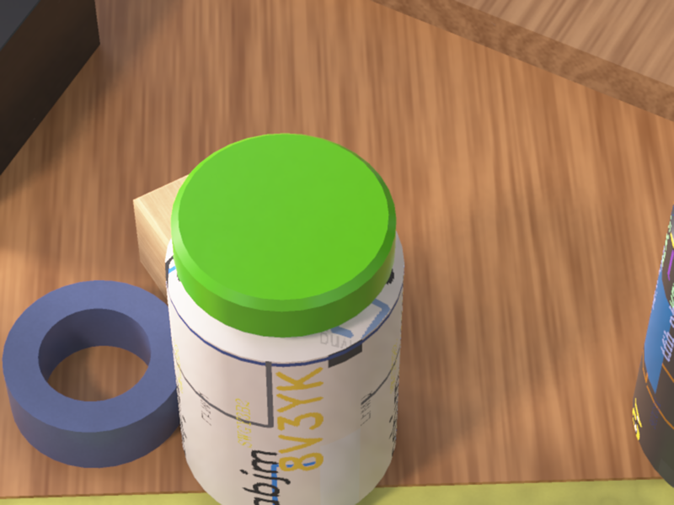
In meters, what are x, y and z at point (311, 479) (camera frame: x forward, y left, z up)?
(0.571, 0.007, -0.061)

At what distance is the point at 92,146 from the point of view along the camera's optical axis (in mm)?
678

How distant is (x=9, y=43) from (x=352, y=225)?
165mm

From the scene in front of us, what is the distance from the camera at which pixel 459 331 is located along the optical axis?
2.085ft

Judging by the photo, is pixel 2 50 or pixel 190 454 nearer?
pixel 190 454

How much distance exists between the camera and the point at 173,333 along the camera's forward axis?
554 mm

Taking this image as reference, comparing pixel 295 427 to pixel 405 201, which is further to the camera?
pixel 405 201

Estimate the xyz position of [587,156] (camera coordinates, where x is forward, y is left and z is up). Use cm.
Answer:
(67.6, -7.9, 3.0)

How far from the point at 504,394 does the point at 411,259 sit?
0.055 meters

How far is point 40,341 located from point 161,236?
0.150 ft

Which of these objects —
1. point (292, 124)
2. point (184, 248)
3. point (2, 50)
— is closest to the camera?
point (184, 248)

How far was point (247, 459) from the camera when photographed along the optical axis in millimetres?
565

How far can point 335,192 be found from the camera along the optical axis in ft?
1.746

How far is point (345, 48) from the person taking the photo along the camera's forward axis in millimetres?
704

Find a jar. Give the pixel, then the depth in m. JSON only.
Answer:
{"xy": [286, 321], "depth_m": 0.516}

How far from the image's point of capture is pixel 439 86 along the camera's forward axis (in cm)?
69.4

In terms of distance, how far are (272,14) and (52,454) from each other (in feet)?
0.601

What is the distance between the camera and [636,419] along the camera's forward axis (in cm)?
60.5
